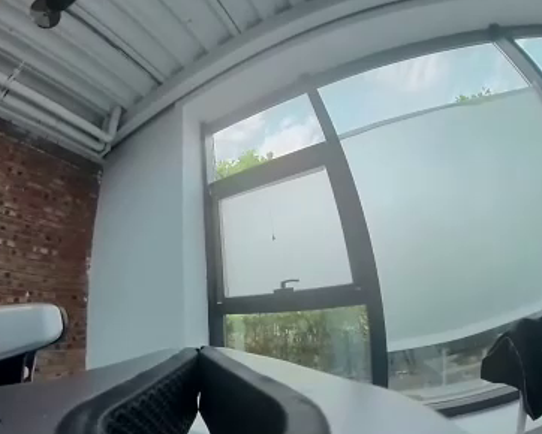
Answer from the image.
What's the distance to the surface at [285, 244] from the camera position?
Depth: 1.38 metres.

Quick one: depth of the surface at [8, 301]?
About 0.78 metres.

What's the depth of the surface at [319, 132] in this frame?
It's roughly 1.55 metres from the lens.

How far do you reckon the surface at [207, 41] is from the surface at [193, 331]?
Around 2.08 metres, point to point.

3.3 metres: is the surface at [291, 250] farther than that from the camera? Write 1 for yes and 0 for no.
0

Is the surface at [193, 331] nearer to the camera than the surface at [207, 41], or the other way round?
That would be the surface at [193, 331].

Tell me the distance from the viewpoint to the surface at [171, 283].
I'd estimate 1.17 metres.

